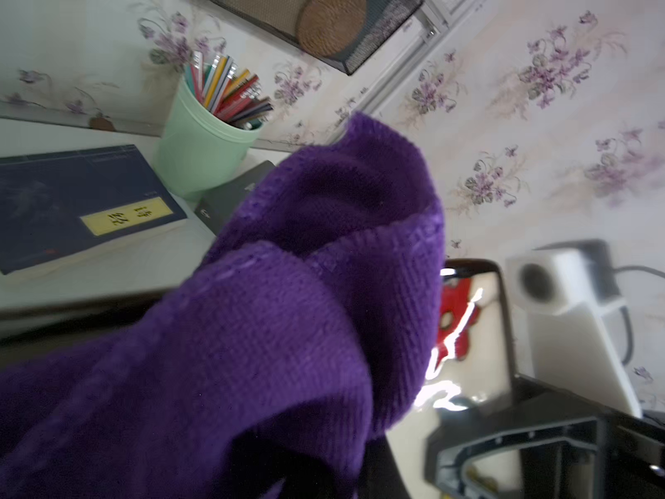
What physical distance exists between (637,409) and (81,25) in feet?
1.929

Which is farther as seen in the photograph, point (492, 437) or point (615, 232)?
point (615, 232)

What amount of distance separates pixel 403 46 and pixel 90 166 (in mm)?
619

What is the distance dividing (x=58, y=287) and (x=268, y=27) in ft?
1.192

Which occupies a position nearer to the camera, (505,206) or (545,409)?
(545,409)

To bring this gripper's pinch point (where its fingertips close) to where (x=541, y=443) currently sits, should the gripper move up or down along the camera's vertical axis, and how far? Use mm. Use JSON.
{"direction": "down", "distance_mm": 33}

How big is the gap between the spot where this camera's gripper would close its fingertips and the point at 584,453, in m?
0.119

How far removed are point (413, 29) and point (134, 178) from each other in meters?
0.590

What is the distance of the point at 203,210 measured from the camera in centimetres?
43.7

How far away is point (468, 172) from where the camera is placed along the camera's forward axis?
616 millimetres

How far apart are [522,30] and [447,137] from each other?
0.217 m

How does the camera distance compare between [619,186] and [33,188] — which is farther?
[619,186]

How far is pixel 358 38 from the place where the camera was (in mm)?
418

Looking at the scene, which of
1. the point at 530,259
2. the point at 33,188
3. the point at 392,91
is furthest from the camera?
the point at 392,91

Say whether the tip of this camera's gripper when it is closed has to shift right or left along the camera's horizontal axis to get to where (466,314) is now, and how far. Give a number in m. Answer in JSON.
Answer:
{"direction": "right", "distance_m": 0.060}

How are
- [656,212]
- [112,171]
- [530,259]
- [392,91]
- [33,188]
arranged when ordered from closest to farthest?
1. [530,259]
2. [33,188]
3. [112,171]
4. [656,212]
5. [392,91]

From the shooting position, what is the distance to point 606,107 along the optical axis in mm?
459

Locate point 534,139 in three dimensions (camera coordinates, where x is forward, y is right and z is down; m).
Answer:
(0.530, 0.401, -0.205)

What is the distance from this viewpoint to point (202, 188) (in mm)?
430

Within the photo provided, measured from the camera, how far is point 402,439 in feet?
0.396

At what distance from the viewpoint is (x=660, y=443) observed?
0.116m

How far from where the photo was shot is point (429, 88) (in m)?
0.636

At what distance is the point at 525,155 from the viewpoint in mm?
543

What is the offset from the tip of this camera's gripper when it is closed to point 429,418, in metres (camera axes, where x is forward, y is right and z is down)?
(0.030, 0.039, 0.022)

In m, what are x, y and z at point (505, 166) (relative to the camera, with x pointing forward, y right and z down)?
(0.569, 0.366, -0.165)

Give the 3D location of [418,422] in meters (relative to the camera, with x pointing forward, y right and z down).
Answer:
(0.124, 0.039, 0.073)
